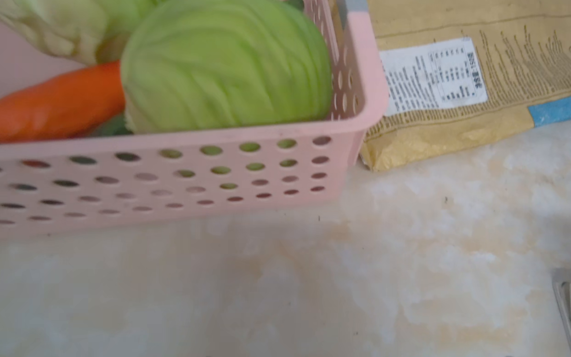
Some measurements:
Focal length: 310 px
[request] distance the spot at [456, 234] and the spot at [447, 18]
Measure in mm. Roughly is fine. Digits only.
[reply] 158
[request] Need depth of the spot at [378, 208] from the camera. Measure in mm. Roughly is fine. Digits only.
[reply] 183
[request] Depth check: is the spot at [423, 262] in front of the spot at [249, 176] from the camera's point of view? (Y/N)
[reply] N
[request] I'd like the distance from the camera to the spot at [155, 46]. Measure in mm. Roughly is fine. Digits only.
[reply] 126
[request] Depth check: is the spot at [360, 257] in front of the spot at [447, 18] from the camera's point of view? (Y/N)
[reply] Y
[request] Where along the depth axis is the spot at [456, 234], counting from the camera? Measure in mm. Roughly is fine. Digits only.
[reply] 173
